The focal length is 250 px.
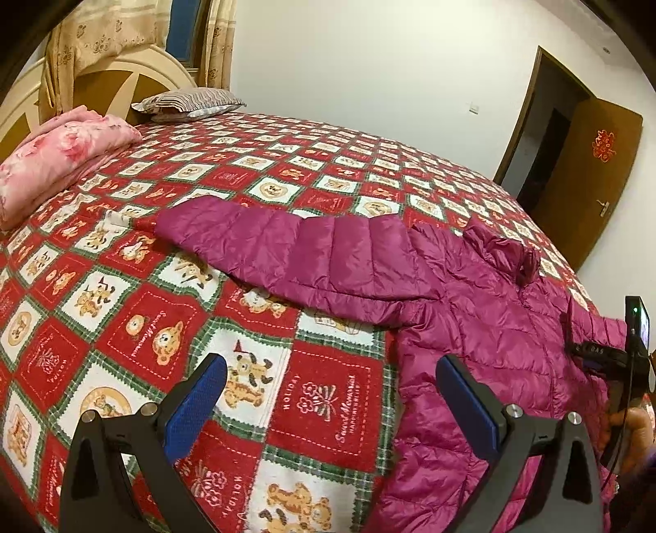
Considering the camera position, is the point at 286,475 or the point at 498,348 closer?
the point at 286,475

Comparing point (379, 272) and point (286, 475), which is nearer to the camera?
point (286, 475)

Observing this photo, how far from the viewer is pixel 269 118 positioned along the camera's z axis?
40.33 inches

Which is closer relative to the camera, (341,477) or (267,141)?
(341,477)

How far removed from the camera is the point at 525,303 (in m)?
0.310

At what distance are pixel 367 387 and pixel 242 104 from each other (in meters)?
1.612

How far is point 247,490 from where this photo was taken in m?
0.114

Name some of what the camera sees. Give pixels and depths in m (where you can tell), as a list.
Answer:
- bed (287, 171): 0.493 m
- magenta puffer jacket (484, 328): 0.242 m
- pink blanket (61, 156)

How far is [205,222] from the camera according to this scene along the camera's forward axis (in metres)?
0.275

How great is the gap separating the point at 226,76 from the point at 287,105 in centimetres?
59.3

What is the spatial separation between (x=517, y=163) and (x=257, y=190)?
14.185ft

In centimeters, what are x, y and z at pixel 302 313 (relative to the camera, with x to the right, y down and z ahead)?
(-2.7, 3.0, 23.9)

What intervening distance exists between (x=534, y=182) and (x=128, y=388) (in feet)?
14.809

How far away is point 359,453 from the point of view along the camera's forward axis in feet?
0.490

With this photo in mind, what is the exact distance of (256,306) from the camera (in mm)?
233

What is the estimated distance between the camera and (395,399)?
186 millimetres

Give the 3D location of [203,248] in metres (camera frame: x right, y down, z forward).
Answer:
(-0.137, -0.036, 0.248)

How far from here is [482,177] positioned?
1.021 m
